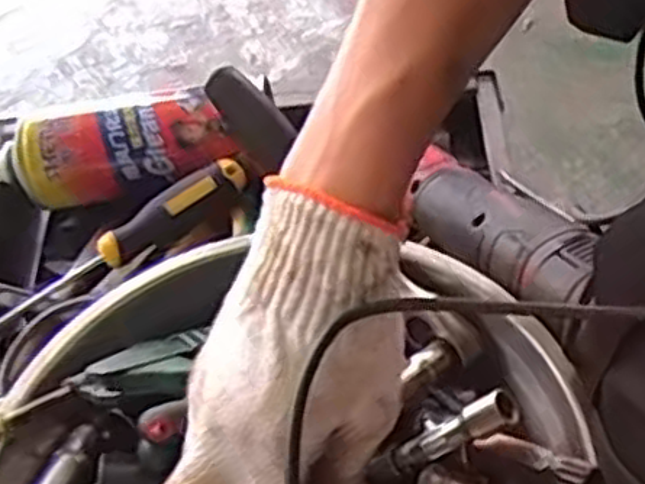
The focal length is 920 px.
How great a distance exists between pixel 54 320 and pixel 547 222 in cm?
28.3

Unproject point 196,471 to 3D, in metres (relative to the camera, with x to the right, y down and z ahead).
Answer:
(-0.046, 0.084, 0.339)

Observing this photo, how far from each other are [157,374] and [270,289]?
10.9 cm

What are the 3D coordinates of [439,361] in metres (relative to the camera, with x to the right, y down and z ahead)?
(0.056, 0.057, 0.437)

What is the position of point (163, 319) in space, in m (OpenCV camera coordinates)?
(-0.084, 0.041, 0.487)

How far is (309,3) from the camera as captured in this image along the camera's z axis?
2.094 m

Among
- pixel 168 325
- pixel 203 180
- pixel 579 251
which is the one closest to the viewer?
pixel 579 251

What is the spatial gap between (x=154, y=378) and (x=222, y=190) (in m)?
0.161

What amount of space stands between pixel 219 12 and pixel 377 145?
6.116 feet

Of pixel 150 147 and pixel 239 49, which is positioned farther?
pixel 239 49

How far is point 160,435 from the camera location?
0.388m

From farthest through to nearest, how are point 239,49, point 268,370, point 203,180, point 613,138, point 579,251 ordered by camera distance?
point 239,49
point 613,138
point 203,180
point 579,251
point 268,370

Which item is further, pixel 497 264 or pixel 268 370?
pixel 497 264

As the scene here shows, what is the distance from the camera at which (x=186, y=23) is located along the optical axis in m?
2.074

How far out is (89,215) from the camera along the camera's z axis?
62.9 centimetres

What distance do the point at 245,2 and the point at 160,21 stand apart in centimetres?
20.6

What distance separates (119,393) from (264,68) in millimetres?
1598

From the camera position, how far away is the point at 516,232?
0.455m

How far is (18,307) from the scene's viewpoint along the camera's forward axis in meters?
0.533

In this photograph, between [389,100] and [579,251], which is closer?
[389,100]

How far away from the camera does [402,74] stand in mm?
329

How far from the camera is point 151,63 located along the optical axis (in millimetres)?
1997

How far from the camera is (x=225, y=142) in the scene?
56.5 cm
